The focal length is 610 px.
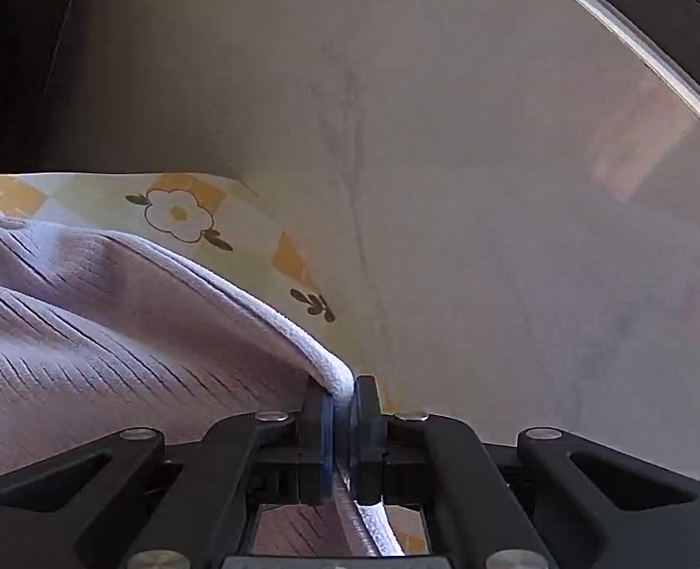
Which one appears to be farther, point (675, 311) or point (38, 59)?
point (38, 59)

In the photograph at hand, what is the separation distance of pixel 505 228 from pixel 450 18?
124 millimetres

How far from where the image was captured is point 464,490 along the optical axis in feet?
0.257

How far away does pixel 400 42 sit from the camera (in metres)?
0.349

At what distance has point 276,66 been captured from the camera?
0.441 meters

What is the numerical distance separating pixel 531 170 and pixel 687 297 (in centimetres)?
10.4

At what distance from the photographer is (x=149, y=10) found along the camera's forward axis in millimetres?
592

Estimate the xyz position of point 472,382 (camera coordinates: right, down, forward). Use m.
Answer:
(0.071, 0.057, 0.344)

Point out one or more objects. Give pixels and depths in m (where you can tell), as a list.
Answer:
- pants (19, 342)
- wall (427, 96): 0.341 m

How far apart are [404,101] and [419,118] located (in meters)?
0.016

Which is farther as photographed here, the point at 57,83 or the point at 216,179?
the point at 57,83

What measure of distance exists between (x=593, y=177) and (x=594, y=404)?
11.4 cm

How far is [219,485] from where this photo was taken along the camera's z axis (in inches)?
3.10

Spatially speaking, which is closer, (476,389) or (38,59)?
(476,389)

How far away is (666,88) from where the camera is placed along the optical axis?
235 mm

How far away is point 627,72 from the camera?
0.248 m

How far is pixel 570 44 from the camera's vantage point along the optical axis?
10.52 inches

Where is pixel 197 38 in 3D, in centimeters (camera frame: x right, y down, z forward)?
(-14.3, -22.8, 52.1)
